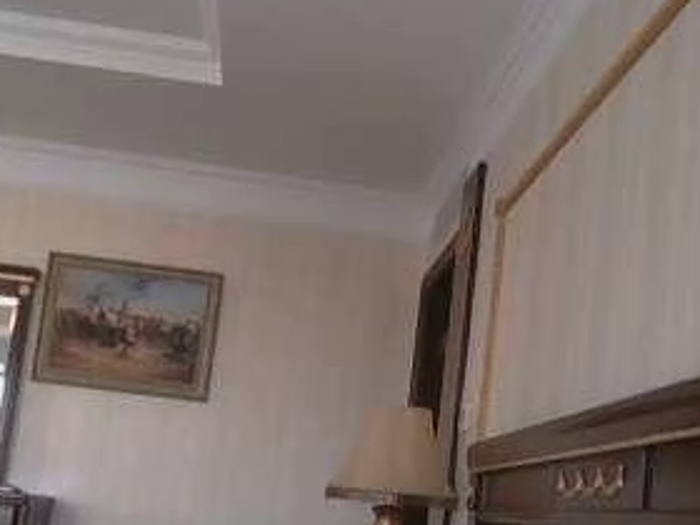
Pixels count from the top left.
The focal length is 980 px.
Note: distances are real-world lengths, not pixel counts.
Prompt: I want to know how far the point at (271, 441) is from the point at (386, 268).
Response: Roughly 0.95 m

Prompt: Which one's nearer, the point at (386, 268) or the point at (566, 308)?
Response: The point at (566, 308)

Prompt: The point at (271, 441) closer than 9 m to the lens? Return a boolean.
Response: True

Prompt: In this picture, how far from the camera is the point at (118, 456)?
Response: Roughly 4.22 m

